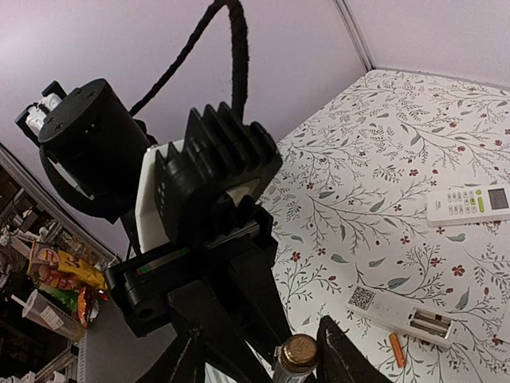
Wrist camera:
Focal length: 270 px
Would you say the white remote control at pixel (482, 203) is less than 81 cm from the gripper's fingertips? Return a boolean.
true
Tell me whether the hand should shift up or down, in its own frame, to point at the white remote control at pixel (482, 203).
Move down.
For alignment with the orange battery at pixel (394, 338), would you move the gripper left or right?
Looks like right.
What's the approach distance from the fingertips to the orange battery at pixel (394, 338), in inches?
About 4 in along the axis.
